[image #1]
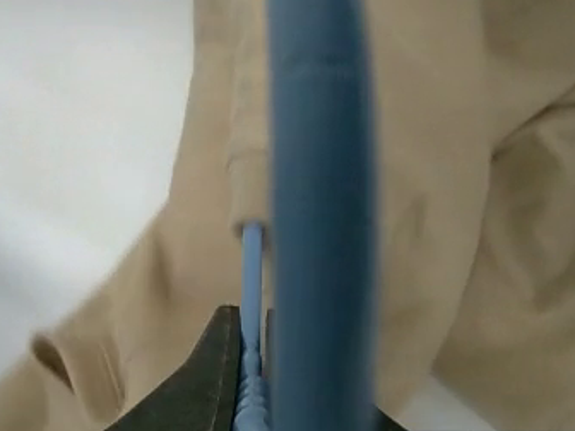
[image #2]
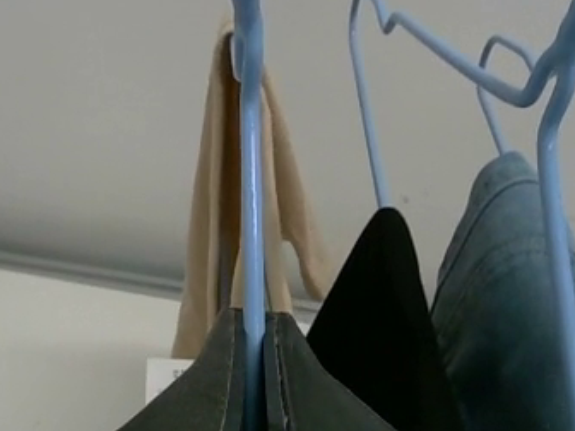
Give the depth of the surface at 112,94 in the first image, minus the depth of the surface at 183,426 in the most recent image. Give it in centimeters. 24.3cm
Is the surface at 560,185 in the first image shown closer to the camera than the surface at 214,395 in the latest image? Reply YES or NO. NO
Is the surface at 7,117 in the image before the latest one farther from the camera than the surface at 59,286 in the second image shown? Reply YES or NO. NO
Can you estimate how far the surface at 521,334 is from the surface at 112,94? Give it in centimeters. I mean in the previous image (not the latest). 21.4cm
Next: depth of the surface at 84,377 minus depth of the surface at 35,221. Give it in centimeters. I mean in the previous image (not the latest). -5.9cm
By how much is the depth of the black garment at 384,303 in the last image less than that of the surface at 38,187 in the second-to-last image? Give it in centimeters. 7.1cm
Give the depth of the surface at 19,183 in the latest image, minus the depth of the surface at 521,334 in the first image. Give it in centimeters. 53.8cm
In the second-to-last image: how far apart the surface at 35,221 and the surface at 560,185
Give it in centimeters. 23.2cm
